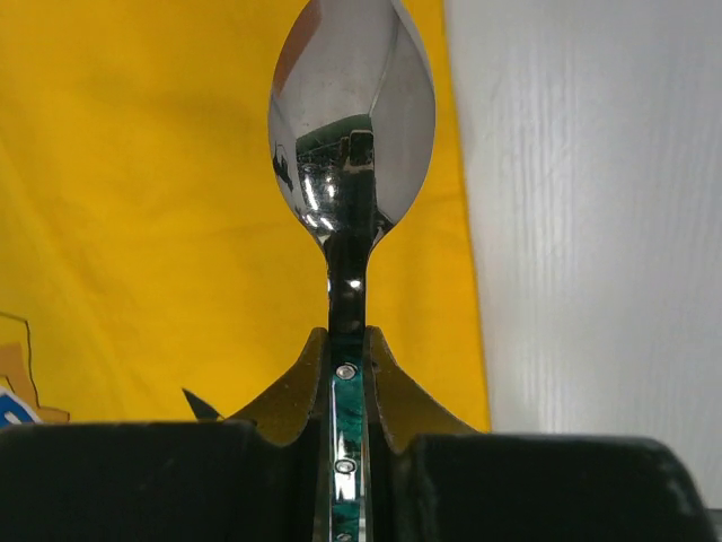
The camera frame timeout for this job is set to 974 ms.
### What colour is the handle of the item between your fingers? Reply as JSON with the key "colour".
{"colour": "green"}

### Does point (3,366) or point (408,289) sit farther from the camera?
Point (3,366)

### What distance is the spoon at (351,125) from the camera at?
About 4.4 inches

### How far would I have to move to get from point (3,366) to the spoon at (351,125) in a straight line?
About 15.2 inches

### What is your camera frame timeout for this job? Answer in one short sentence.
The camera frame timeout is 974 ms.

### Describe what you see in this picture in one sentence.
A shiny spoon with a riveted green handle is held between the dark gripper fingers, above a yellow sheet-like item on a pale, finely lined surface.

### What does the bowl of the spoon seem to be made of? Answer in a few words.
Shiny, polished metal

### Figure out whether point (119,233) or point (131,350) is nearer the camera.
Point (119,233)

